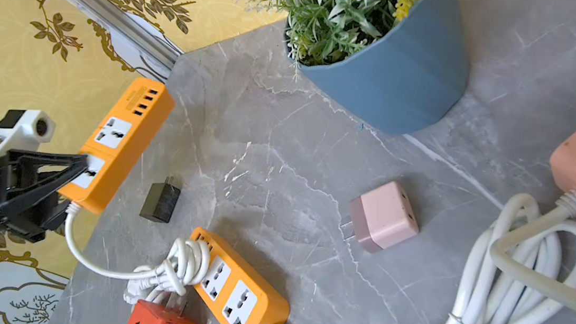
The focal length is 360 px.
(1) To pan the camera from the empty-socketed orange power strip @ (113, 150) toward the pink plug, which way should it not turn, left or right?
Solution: left
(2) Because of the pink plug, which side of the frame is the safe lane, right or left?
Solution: left
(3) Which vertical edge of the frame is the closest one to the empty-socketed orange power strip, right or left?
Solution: left
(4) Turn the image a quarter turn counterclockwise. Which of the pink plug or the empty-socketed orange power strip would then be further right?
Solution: the pink plug
